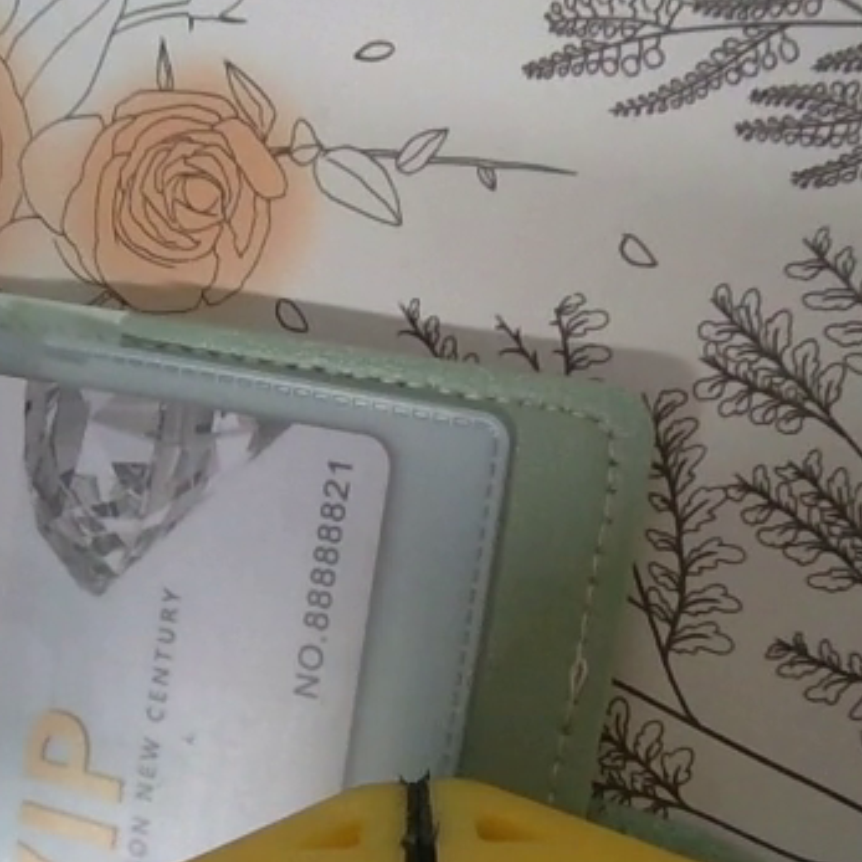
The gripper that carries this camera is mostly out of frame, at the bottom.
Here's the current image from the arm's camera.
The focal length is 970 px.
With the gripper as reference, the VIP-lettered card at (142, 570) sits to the left.
